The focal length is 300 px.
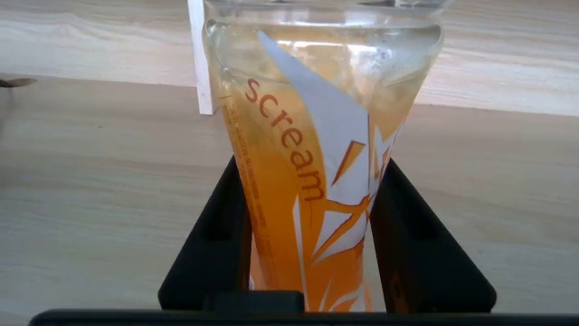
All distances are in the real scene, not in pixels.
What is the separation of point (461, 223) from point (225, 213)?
8.98 inches

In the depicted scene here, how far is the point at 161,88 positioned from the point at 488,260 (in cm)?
48.4

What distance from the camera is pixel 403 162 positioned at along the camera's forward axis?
31.8 cm

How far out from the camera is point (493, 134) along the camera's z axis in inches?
14.89

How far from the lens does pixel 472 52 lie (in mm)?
403

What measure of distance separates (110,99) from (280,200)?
0.46 metres

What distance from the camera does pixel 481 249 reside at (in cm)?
22.4

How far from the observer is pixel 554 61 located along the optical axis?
0.40 m

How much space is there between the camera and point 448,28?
0.39 meters

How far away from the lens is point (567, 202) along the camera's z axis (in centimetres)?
27.5

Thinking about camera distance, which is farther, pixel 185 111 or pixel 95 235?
pixel 185 111

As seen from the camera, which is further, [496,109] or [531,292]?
[496,109]

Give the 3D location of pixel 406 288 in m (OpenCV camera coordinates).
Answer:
(0.031, 0.032, 0.075)

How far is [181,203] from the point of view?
25.3 centimetres

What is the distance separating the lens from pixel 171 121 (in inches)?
15.10

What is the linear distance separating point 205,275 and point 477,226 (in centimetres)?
24.8

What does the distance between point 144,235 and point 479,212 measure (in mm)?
279

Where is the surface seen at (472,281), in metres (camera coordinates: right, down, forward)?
(0.043, 0.027, 0.068)

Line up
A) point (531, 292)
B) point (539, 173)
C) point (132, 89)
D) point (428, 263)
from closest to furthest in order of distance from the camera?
point (428, 263) < point (531, 292) < point (539, 173) < point (132, 89)

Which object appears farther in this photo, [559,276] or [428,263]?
[559,276]

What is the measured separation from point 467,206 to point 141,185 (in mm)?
296

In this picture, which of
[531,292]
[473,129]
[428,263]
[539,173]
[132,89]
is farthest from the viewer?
[132,89]

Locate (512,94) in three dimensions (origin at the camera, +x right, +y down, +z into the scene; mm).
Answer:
(329, -100, 427)
